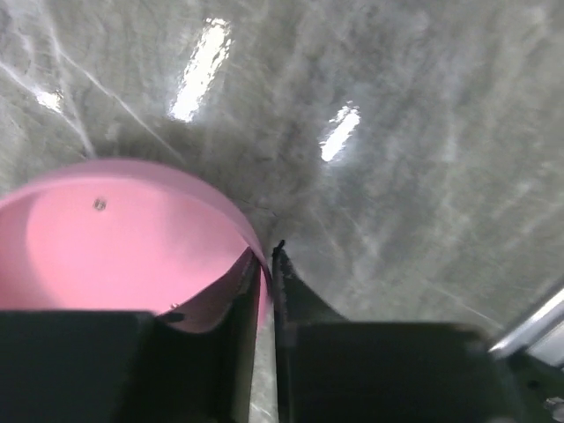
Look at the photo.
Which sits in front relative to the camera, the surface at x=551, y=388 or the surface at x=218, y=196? surface at x=218, y=196
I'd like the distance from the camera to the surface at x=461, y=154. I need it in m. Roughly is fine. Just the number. 0.14
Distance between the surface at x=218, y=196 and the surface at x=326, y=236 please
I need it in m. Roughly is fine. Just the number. 0.05
